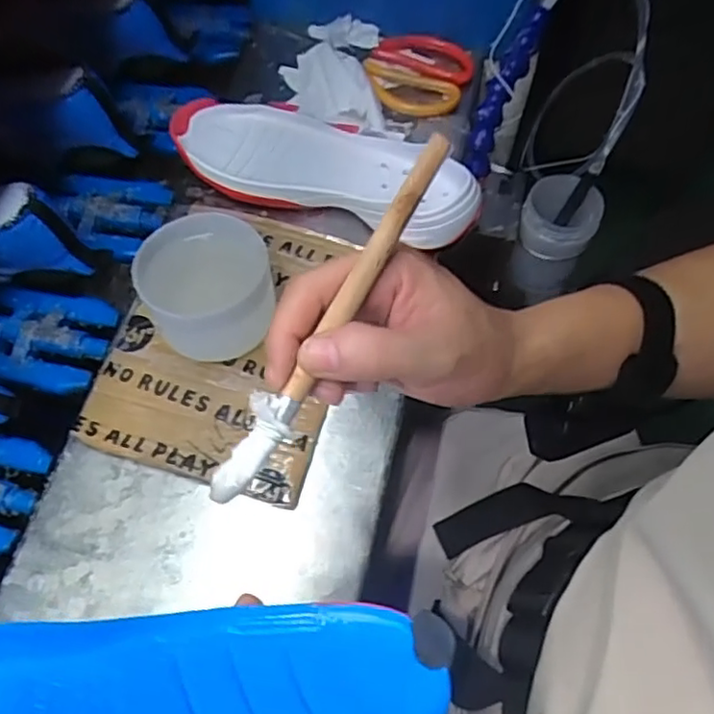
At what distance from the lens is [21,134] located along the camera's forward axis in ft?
2.062

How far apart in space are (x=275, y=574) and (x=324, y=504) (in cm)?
5.9

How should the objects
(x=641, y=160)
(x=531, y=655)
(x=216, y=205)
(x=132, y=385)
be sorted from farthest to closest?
(x=641, y=160) → (x=216, y=205) → (x=132, y=385) → (x=531, y=655)

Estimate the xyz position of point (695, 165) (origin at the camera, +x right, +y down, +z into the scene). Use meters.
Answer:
(0.697, -0.392, 1.402)

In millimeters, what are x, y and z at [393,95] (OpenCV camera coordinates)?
(34, -255, 654)

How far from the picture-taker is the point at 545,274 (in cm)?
70.9

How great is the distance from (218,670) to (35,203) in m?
0.426

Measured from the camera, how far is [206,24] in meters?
0.784

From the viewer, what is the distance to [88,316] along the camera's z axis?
0.572m

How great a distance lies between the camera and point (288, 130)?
0.605 meters

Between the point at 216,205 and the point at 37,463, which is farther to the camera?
the point at 216,205

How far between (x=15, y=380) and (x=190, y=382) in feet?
0.578

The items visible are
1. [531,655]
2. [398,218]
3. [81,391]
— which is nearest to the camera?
[398,218]

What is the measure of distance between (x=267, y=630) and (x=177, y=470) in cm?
21.7

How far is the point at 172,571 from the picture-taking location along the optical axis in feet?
1.384

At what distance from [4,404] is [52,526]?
4.65 inches

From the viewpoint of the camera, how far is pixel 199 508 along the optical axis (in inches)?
17.48

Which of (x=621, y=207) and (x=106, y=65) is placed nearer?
(x=106, y=65)

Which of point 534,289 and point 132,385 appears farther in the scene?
point 534,289

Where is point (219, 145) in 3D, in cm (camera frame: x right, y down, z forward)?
(-12.4, -18.7, 58.2)

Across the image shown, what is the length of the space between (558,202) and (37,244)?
0.501 metres

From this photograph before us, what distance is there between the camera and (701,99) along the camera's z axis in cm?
120.7

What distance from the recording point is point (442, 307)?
286mm
